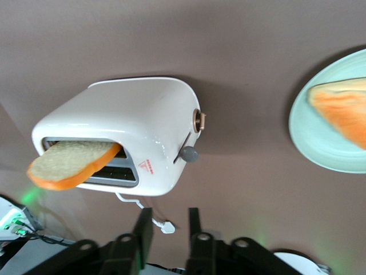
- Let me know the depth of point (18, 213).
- Approx. 34.2 inches
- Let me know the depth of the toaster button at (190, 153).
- Approx. 11.1 inches
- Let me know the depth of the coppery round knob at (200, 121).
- Approx. 13.9 inches
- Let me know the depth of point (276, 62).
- Approx. 12.4 inches
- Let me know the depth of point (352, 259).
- Approx. 19.9 inches
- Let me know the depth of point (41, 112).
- Approx. 20.4 inches
